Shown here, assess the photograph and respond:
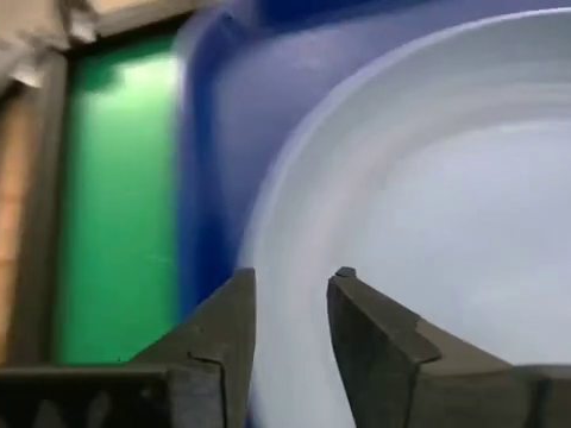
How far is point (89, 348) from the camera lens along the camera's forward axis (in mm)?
215

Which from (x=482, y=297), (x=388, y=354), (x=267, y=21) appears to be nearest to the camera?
(x=388, y=354)

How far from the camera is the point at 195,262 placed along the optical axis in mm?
200

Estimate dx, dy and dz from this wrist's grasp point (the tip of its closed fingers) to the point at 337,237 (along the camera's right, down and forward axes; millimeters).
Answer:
(27, -7, 110)

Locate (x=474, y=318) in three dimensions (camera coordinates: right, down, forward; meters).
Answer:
(0.093, 0.052, 0.197)

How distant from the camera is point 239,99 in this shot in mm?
268

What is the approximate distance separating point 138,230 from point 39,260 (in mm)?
66

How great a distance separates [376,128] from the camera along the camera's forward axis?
236mm

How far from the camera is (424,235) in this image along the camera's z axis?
0.215m

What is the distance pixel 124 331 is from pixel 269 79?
7.55 inches

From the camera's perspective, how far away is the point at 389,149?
23.6 centimetres

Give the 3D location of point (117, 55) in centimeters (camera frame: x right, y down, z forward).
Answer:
(-13.4, -12.6, 29.6)

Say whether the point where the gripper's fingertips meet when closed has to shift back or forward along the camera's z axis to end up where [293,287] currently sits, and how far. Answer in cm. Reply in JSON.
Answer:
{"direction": "forward", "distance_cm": 9.3}

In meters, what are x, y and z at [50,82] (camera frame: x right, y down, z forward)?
(-0.181, -0.101, 0.283)

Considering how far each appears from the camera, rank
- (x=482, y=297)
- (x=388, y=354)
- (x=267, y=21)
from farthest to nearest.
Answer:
(x=267, y=21) > (x=482, y=297) > (x=388, y=354)

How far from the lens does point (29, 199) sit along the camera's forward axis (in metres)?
0.252

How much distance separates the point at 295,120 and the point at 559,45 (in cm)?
15.8

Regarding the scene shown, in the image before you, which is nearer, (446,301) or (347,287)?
(347,287)

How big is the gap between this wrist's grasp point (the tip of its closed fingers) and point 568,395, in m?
0.076

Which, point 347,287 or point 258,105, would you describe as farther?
point 258,105

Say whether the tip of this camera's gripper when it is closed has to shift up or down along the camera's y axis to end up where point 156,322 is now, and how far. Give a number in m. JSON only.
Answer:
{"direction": "down", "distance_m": 0.042}

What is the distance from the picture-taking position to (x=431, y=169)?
0.753 ft

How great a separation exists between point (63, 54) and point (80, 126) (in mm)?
65

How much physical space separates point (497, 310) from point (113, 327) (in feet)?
0.680

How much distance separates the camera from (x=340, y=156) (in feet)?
0.753

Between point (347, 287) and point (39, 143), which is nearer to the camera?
point (347, 287)

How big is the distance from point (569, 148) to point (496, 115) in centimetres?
4.1
